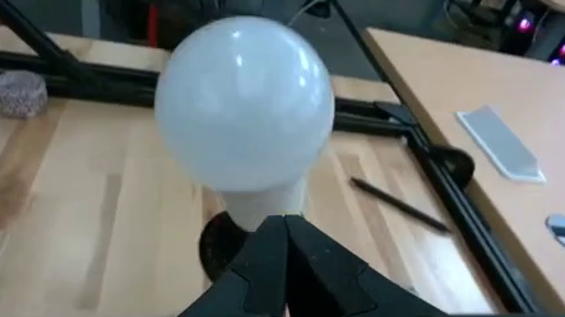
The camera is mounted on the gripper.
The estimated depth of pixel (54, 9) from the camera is 2068 mm.
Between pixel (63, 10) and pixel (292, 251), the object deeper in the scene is pixel (63, 10).
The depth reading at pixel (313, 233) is 92 mm.
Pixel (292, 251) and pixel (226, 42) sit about 69 mm from each other.
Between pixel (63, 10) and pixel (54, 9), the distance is 42 mm.
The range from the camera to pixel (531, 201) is 625 mm.
